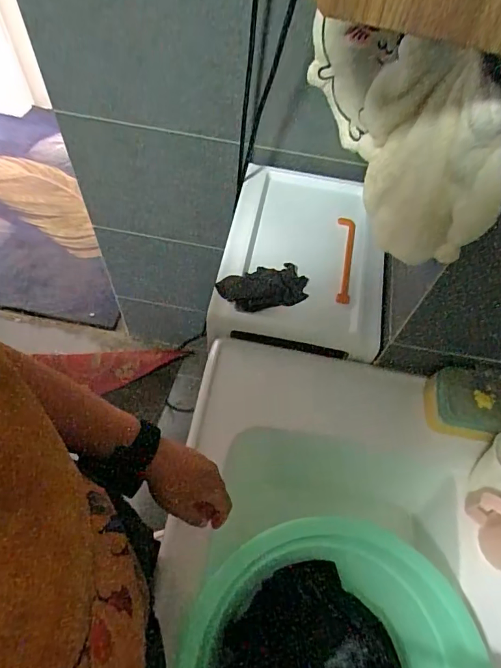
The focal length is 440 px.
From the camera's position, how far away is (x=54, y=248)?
167.4cm

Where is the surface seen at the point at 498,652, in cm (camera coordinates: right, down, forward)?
(28.5, 36.6, 50.7)

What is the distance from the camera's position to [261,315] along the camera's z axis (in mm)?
661

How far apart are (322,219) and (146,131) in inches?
13.45

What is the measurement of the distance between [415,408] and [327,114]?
48.3 centimetres

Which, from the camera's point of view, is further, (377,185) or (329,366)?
(329,366)

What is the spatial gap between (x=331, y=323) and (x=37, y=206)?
1.54 metres

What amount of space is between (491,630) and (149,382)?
43.23 inches

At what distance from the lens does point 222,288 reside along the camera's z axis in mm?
663

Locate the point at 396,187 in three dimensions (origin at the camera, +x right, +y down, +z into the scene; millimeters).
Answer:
(154, -155, 464)

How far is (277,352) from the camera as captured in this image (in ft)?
2.22

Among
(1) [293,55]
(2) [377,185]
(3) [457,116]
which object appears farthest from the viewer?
(1) [293,55]

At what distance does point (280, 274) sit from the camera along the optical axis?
2.269 feet

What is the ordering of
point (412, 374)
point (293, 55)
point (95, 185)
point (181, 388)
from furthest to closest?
point (181, 388), point (95, 185), point (412, 374), point (293, 55)

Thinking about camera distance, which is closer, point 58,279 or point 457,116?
point 457,116

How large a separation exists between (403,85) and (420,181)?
8.7 cm

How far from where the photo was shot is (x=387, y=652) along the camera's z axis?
0.52m

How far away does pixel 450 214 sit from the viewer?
1.346 feet

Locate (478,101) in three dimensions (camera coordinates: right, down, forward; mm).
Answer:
(173, -176, 333)

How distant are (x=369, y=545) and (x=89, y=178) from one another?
881 mm

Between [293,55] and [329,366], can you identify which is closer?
[293,55]

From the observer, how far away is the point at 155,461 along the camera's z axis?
433 mm

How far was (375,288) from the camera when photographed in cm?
66.4
